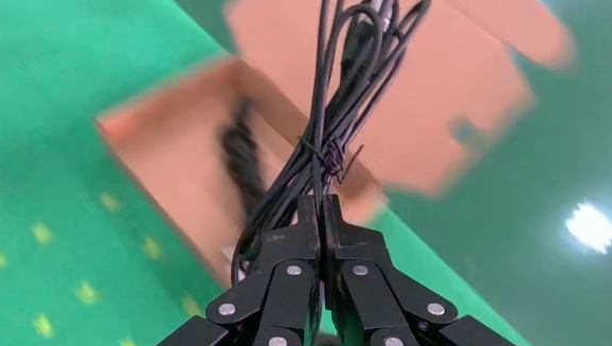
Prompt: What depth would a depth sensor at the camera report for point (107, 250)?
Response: about 41.3 cm

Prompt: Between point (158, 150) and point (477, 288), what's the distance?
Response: about 36.8 cm

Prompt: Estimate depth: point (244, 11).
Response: about 50.2 cm

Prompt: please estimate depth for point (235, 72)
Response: about 51.7 cm

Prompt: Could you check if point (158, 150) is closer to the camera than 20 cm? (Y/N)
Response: N

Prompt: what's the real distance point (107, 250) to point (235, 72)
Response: about 23.3 cm

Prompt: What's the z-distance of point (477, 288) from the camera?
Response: about 49.5 cm

